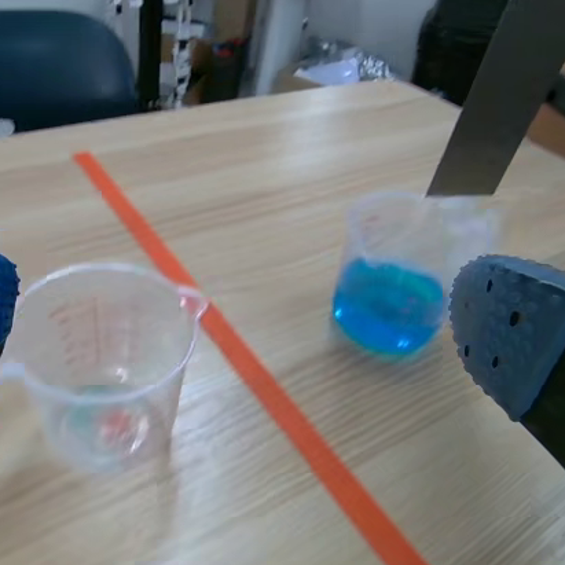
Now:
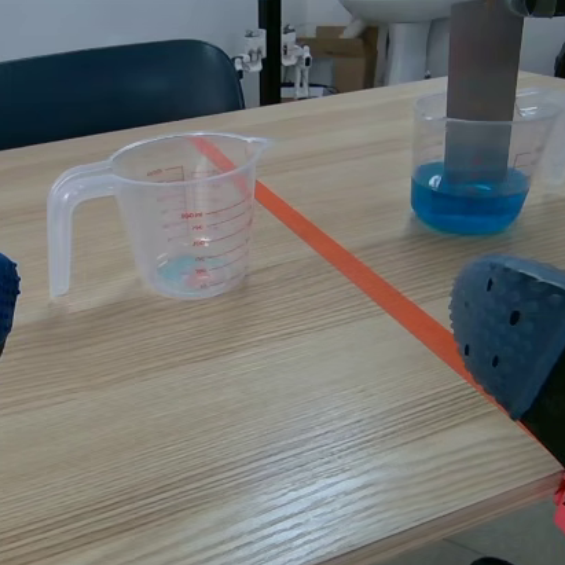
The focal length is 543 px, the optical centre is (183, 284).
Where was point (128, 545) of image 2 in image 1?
out of view
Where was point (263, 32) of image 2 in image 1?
out of view
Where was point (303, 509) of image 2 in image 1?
out of view
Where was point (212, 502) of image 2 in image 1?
out of view
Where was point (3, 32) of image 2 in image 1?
out of view
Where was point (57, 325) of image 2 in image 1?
out of view
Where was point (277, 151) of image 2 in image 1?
[183, 196]
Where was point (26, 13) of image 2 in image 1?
out of view
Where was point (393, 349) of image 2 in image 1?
[333, 545]
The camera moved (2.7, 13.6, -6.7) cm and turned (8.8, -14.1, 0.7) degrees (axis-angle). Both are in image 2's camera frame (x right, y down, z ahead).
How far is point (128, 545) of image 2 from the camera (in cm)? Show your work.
Same point in image 1: out of view, so can't triangulate
Depth ≈ 20.5 cm
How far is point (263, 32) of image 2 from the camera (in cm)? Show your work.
Same point in image 1: out of view, so can't triangulate
Depth ≈ 195.1 cm
